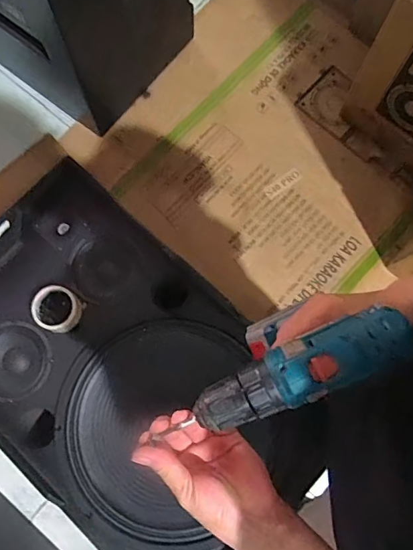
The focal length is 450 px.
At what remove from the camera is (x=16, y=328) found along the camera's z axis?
929mm

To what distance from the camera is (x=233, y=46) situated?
1.808 metres

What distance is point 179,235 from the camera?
4.863 feet

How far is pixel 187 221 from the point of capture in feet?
4.935

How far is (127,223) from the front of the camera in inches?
38.08

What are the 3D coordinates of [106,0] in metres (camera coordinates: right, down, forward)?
(-0.261, -0.705, 1.181)

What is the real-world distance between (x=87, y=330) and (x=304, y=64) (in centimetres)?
127.5

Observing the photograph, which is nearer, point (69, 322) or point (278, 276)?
point (69, 322)

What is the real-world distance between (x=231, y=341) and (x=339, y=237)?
0.767m

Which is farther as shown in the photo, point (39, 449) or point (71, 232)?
point (71, 232)

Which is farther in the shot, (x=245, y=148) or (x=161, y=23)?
(x=245, y=148)

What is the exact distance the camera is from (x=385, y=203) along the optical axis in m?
1.581

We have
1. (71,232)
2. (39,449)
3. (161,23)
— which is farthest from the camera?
(161,23)

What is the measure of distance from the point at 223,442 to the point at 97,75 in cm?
127.0

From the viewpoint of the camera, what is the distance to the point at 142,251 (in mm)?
961

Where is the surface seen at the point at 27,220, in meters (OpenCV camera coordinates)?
(-0.391, -0.117, 0.974)

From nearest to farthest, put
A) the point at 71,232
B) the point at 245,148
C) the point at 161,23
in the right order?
the point at 71,232 → the point at 161,23 → the point at 245,148

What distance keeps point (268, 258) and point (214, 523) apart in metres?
1.173

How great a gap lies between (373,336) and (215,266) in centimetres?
112.1

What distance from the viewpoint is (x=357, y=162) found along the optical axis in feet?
5.214

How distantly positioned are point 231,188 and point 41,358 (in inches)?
35.81

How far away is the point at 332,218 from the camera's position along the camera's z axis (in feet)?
5.073

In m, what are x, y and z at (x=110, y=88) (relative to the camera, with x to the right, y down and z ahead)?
(-0.313, -0.596, 1.465)
